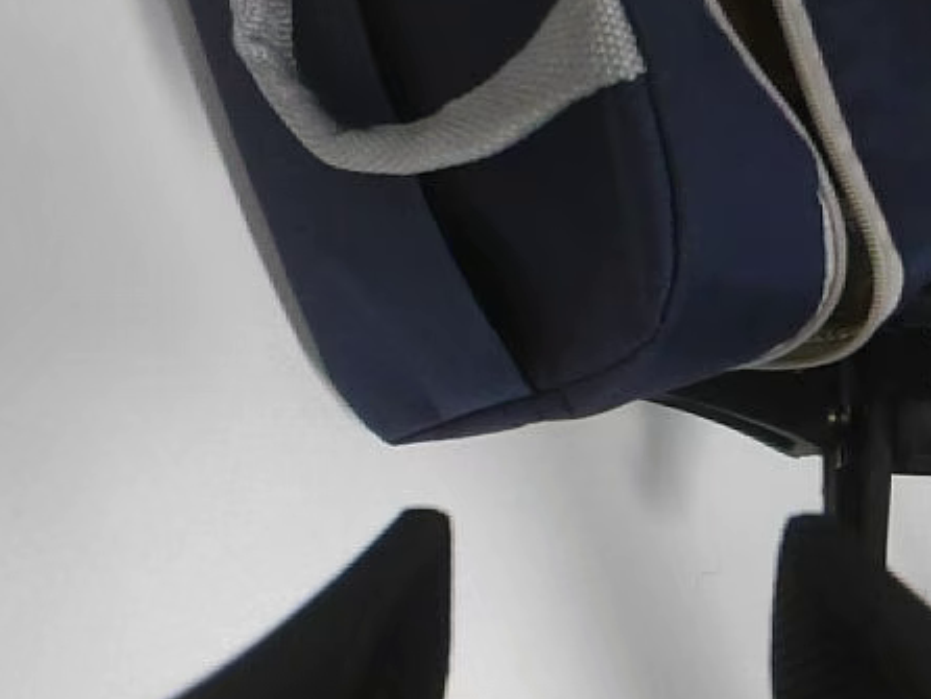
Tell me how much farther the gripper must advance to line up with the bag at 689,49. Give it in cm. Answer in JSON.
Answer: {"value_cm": 10.1}
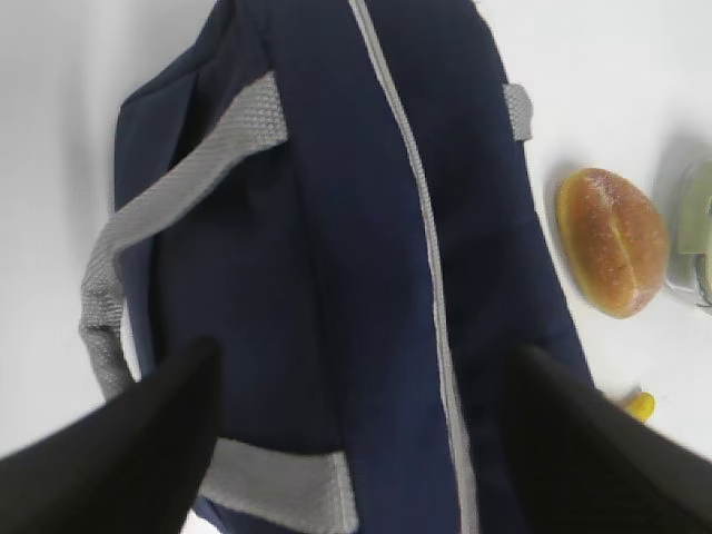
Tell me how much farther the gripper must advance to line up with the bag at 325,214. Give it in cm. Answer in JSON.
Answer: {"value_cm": 2.4}
